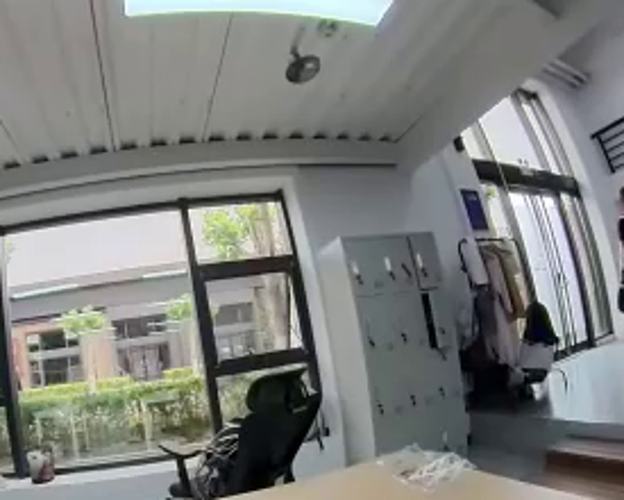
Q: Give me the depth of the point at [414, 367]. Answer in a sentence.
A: It's roughly 7.9 ft from the lens.
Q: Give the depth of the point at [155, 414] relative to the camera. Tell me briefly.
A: 7.0 ft from the camera.
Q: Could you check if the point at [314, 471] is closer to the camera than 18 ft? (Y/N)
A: Y
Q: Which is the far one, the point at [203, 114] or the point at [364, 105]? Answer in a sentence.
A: The farther one is the point at [364, 105].
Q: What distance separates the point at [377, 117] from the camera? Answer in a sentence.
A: I'd estimate 10.0 ft.
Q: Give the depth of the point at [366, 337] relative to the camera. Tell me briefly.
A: 7.7 ft or so.
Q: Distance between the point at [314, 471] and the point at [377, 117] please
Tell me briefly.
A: Around 9.4 ft.
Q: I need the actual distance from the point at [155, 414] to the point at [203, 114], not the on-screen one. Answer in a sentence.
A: That's roughly 7.4 ft.
